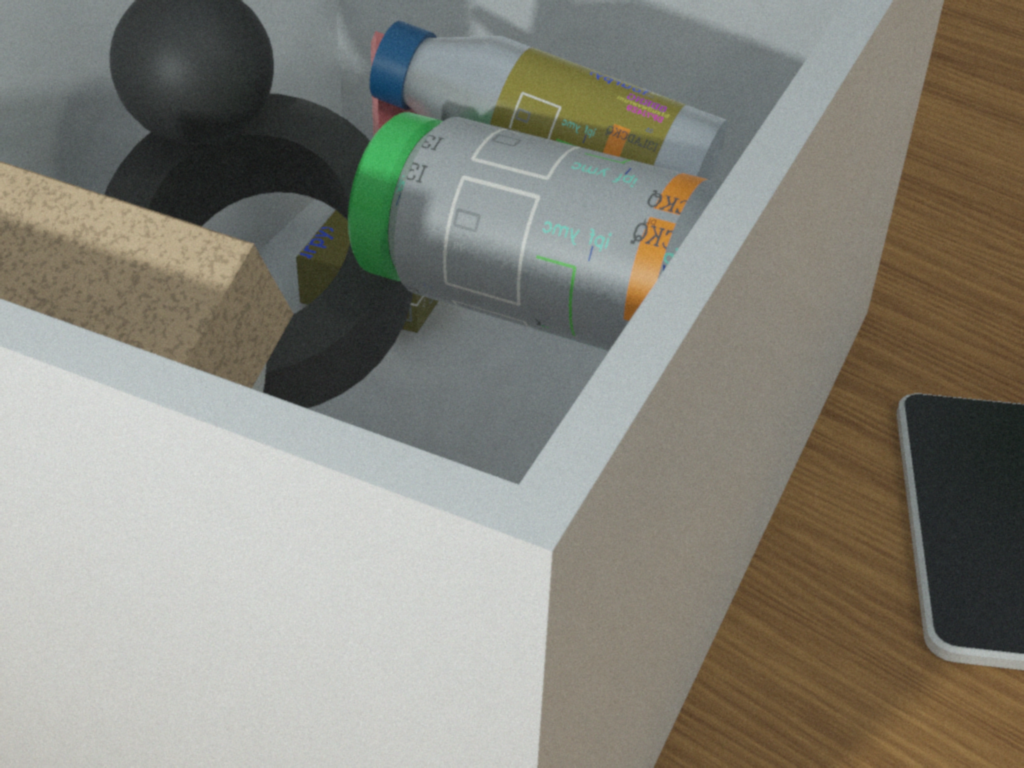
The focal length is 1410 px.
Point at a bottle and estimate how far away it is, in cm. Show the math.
Pixel: (541, 98)
Edges: (374, 57), (725, 134)
Size in the image = sqrt((725 - 374)^2 + (134 - 57)^2) = 359 px
Physical size ≈ 12.9 cm
Depth = focal length * physical size / size in the image = 1410 * 12.9 / 359 = 50.7 cm
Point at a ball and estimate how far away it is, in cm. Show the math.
Pixel: (192, 67)
Edges: (111, 73), (273, 73)
Size in the image = 273 - 111 = 162 px
Physical size ≈ 5.5 cm
Depth = focal length * physical size / size in the image = 1410 * 5.5 / 162 = 47.9 cm
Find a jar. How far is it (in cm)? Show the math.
Pixel: (518, 224)
Edges: (502, 319), (547, 139)
Size in the image = sqrt((547 - 502)^2 + (319 - 139)^2) = 186 px
Physical size ≈ 5.9 cm
Depth = focal length * physical size / size in the image = 1410 * 5.9 / 186 = 44.7 cm
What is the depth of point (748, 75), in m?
0.628
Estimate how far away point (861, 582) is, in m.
0.559
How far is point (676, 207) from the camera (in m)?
0.426
